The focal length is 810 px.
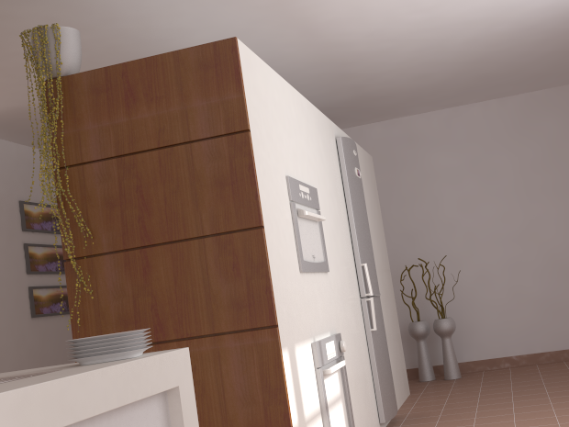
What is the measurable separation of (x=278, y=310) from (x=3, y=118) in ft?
11.5

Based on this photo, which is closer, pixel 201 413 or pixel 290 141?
pixel 201 413

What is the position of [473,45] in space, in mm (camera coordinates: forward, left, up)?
(5791, -1348, 1200)

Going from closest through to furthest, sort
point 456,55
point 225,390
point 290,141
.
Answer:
1. point 225,390
2. point 290,141
3. point 456,55

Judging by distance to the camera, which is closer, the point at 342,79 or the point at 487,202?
the point at 342,79

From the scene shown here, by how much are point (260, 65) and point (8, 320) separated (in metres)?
3.53

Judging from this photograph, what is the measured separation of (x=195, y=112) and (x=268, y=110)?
43 centimetres

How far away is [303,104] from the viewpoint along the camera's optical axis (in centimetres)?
448

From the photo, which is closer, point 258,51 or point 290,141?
point 290,141

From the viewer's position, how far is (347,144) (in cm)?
537

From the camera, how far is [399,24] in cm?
509

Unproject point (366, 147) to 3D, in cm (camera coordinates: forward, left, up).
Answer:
(799, -81, 65)

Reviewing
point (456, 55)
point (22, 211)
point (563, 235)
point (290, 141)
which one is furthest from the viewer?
point (563, 235)

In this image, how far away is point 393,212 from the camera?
787cm

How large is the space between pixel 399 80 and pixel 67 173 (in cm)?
360

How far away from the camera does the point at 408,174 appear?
25.8ft

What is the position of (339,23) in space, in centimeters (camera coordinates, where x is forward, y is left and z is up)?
(491, -33, 115)

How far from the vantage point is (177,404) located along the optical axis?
2294 mm

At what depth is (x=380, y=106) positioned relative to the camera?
7328 millimetres

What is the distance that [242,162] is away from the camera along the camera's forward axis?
10.9 ft

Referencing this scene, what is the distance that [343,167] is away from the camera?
5.26 m

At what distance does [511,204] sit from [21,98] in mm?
4479

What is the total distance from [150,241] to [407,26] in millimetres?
2553
